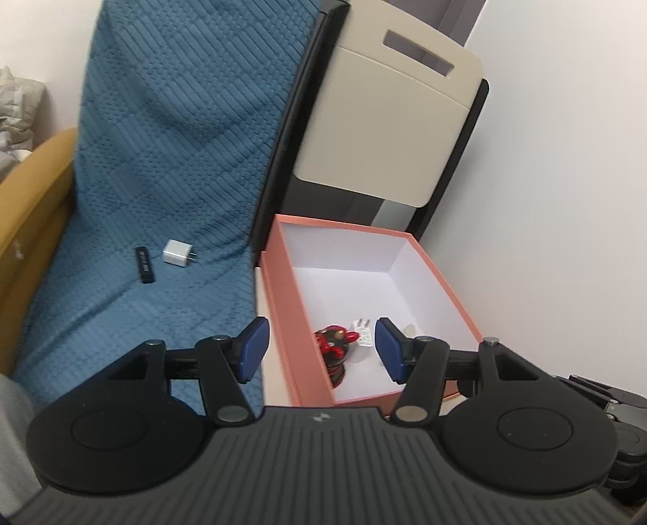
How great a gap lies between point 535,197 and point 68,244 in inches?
34.90

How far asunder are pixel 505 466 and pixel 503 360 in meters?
0.050

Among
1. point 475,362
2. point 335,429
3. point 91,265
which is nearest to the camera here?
point 335,429

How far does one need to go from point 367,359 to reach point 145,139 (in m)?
0.524

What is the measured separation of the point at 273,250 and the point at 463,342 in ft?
1.218

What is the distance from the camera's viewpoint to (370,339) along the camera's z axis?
0.468m

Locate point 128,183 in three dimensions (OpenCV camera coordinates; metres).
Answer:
(-0.344, -0.126, 0.439)

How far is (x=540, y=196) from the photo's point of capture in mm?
484

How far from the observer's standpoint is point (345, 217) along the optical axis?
1141 mm

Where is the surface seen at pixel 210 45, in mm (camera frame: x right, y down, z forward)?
(-175, -320, 355)

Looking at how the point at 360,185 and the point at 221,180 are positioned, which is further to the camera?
the point at 360,185

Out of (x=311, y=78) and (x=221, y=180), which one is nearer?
(x=311, y=78)

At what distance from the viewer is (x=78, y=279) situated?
39.2 cm

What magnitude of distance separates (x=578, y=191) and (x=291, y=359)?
0.578m

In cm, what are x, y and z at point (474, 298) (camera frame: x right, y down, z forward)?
(33.5, 9.6, 62.0)

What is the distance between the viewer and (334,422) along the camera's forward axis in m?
0.057

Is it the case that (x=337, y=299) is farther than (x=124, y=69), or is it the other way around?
(x=337, y=299)

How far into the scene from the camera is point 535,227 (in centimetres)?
49.3

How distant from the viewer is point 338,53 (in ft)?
1.313

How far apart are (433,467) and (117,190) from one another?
0.572 m

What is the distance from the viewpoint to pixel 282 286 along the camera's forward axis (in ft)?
1.523

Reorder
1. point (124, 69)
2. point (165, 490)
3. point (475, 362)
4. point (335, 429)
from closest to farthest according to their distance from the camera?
1. point (165, 490)
2. point (335, 429)
3. point (475, 362)
4. point (124, 69)

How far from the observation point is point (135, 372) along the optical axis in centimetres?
7.6
